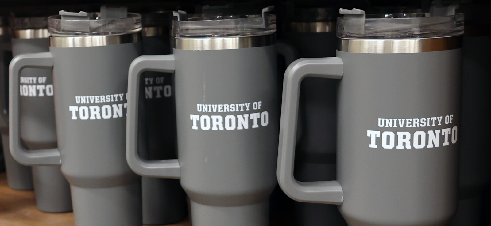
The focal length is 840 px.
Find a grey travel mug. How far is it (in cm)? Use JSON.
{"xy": [38, 112], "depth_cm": 97.1}
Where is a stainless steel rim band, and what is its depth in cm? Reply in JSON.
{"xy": [399, 45], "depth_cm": 71.3}
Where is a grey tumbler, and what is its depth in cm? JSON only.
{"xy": [159, 126], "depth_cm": 93.6}
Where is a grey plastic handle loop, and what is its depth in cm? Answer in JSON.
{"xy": [289, 132], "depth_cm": 75.4}
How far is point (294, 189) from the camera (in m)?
0.760
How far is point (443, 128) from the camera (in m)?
0.727
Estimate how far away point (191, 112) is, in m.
0.795
